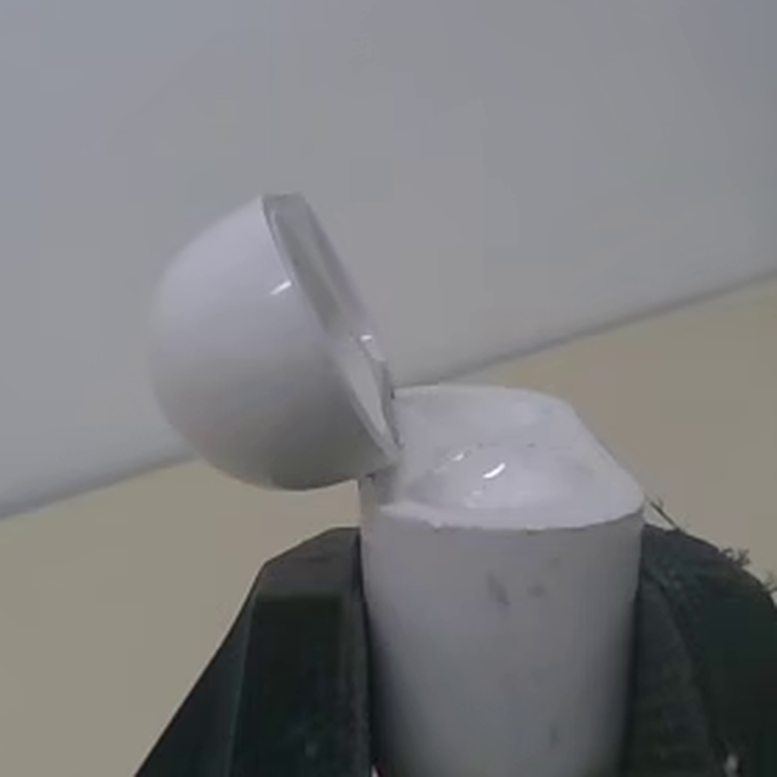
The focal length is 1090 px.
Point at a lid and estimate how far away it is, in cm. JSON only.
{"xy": [265, 348], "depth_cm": 7.1}
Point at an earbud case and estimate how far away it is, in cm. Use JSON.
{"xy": [500, 636], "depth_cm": 7.4}
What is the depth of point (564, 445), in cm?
8.2
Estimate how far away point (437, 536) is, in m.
0.074
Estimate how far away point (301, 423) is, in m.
0.074
